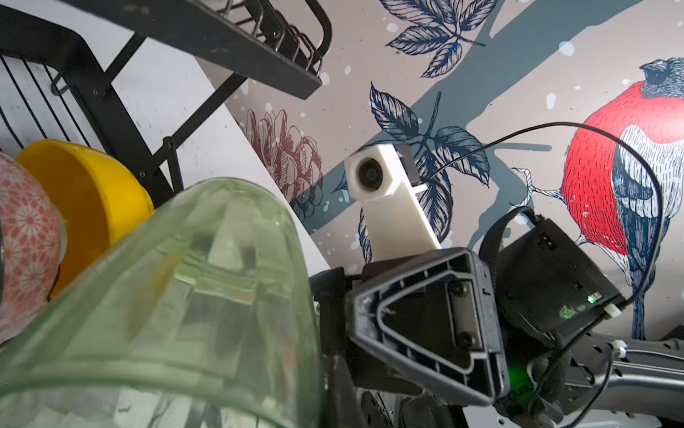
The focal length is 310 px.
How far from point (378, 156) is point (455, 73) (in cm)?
44.9

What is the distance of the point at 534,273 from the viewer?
0.704 feet

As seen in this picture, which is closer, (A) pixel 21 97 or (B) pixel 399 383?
(B) pixel 399 383

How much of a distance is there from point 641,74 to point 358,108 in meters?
0.442

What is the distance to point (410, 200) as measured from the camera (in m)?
0.205

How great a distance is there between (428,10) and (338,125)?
0.250 metres

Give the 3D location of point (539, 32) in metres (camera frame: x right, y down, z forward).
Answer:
(0.320, -0.278, 0.512)

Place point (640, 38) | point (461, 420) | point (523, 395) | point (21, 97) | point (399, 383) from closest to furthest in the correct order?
point (399, 383) < point (523, 395) < point (21, 97) < point (461, 420) < point (640, 38)

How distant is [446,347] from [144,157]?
0.304 m

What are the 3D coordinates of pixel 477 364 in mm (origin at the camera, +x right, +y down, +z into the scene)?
(61, 64, 150)

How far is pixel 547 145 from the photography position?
55.1 centimetres

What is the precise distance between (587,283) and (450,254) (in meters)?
0.105

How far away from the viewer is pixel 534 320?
0.215 metres

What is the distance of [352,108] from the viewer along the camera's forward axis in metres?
0.622

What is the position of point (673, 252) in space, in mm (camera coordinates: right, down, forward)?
(539, 57, 551)

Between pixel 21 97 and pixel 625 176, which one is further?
pixel 625 176

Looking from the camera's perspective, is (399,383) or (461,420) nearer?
(399,383)

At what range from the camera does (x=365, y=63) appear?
594 mm

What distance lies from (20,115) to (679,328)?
96.5 centimetres

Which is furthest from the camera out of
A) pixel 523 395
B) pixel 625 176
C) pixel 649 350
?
pixel 625 176

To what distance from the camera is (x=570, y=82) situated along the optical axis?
519mm

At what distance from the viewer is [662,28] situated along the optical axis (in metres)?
0.476

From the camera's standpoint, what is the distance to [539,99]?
0.536 meters
